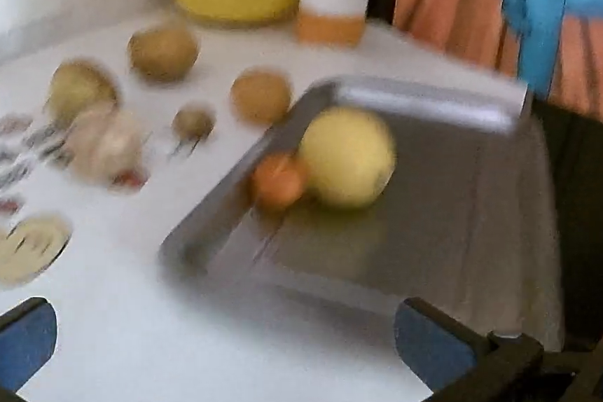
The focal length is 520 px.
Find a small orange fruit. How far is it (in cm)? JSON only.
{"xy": [278, 181], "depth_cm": 31.2}
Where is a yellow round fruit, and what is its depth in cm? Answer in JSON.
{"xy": [348, 156], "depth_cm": 29.7}
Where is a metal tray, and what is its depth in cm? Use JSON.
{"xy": [443, 226], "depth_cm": 30.2}
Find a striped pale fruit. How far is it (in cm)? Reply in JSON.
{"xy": [107, 136], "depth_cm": 32.0}
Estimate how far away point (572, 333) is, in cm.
91.3
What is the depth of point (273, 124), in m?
0.415
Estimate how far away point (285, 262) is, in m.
0.280
